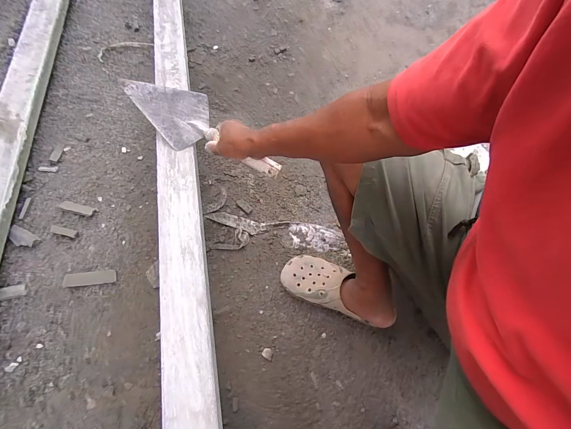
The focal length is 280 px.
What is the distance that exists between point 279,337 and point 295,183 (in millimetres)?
419

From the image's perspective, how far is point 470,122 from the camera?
249 mm

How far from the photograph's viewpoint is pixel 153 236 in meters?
0.73

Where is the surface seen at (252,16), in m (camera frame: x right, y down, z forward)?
(-0.132, -0.802, 1.130)

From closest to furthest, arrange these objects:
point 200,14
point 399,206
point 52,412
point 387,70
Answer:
point 399,206 < point 52,412 < point 387,70 < point 200,14

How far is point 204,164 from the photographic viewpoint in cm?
84.1

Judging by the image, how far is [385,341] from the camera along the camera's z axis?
26.47 inches

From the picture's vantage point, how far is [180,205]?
0.55 m

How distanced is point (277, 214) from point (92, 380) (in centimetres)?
56.3

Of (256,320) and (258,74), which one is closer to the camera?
(256,320)

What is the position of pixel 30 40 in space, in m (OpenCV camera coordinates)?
(-0.798, -0.542, 0.874)

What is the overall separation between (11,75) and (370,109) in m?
1.05

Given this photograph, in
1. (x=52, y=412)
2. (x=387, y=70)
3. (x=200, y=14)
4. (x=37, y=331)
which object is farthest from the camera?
(x=200, y=14)

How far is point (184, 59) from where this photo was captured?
74.7cm

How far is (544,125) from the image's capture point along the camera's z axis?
0.19 m

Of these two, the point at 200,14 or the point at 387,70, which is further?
the point at 200,14

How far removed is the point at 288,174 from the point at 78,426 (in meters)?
0.74

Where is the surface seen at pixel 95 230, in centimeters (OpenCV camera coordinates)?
(-48.8, 4.1, 71.9)

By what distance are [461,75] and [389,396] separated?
26.12 inches

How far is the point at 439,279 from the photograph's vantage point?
0.43m

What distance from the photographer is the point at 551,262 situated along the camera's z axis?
0.21 metres

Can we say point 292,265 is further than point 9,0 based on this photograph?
No

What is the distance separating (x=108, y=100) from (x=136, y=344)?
0.78 m
